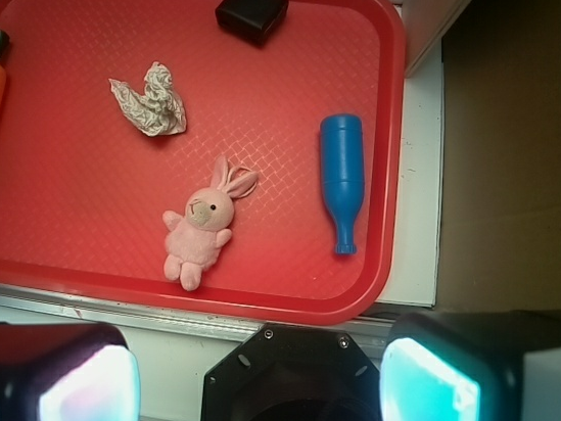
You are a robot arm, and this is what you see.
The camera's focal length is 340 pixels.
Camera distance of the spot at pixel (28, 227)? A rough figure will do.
About 274 mm
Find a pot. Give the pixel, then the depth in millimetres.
Not in frame
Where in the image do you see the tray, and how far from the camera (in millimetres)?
(59, 261), 272 mm
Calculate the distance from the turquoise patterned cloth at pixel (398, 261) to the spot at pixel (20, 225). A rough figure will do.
Turquoise patterned cloth not found
